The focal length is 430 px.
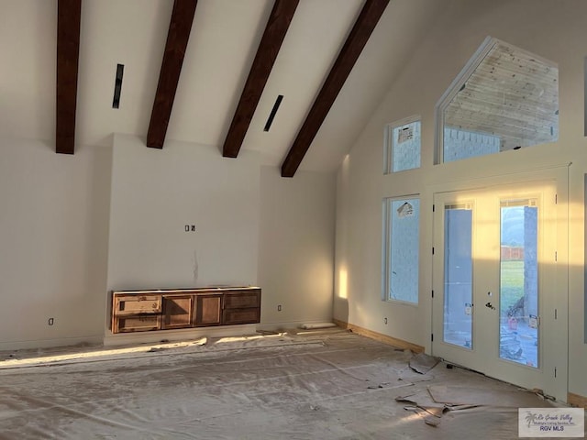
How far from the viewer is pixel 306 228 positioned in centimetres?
751

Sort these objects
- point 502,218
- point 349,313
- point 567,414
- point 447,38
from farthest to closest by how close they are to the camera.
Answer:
point 349,313 → point 447,38 → point 502,218 → point 567,414

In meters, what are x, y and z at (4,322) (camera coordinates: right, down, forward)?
(-3.71, 1.31, 5.54)

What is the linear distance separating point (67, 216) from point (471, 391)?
212 inches

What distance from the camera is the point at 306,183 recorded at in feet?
24.7

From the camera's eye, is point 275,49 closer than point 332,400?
No

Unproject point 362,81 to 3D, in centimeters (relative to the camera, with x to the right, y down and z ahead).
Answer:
(101, -202, 629)

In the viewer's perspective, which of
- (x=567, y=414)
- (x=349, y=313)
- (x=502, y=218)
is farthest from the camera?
(x=349, y=313)

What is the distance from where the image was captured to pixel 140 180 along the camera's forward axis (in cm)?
607

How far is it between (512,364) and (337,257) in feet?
11.6

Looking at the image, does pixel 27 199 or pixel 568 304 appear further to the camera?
pixel 27 199

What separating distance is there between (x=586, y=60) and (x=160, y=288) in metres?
5.61

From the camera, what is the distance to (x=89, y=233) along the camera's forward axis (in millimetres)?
6000

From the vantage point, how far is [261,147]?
6887 mm

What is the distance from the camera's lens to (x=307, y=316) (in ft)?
24.5

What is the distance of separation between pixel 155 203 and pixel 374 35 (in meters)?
3.78

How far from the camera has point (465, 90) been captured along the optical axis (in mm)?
5426

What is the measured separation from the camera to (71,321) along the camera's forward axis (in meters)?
5.90

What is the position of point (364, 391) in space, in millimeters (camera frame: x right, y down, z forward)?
(703, 1700, 4277)

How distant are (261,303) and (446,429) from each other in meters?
4.08

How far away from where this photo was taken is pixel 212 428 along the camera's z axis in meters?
3.38

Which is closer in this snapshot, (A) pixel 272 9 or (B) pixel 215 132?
(A) pixel 272 9

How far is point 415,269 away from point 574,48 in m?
3.13
